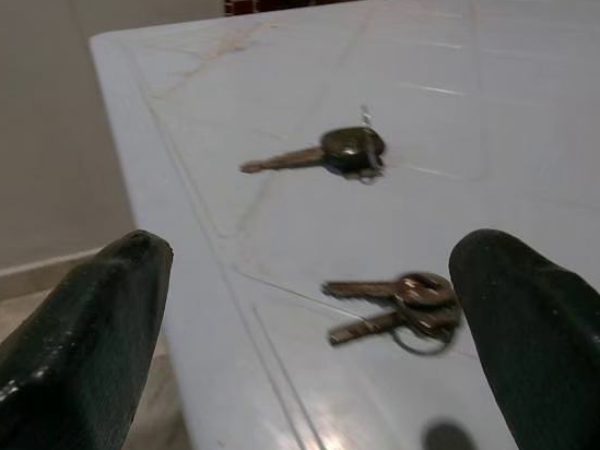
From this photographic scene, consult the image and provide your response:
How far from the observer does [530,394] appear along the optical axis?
7.4 centimetres

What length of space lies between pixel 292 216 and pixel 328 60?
212 millimetres

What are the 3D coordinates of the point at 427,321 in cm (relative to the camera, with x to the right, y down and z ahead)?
(4.2, 3.2, 14.7)

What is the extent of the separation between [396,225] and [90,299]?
0.491 ft

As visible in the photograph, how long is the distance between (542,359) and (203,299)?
0.116m

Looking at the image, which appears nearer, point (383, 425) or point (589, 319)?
point (589, 319)

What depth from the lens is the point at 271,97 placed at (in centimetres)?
30.5

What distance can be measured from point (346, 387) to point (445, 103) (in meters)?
0.224

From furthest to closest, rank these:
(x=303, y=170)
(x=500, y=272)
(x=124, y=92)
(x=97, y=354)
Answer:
1. (x=124, y=92)
2. (x=303, y=170)
3. (x=500, y=272)
4. (x=97, y=354)

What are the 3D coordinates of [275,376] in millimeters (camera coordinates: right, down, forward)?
(-8, 47, 136)

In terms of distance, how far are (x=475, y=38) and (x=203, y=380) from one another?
40.1cm

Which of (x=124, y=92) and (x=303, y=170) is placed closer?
(x=303, y=170)

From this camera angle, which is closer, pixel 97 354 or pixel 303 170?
pixel 97 354

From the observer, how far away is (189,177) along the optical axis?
22.7 centimetres

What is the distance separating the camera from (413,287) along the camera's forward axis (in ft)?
0.519

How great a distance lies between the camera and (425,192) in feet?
0.709

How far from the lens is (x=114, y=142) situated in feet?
0.855

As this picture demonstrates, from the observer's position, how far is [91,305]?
0.065 metres

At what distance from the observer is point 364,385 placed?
0.134 metres

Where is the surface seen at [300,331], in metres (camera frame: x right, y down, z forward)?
(0.000, 0.036, 0.150)

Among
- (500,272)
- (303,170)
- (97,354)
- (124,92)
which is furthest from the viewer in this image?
(124,92)

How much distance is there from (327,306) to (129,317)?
0.306 feet

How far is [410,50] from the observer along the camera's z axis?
382 mm
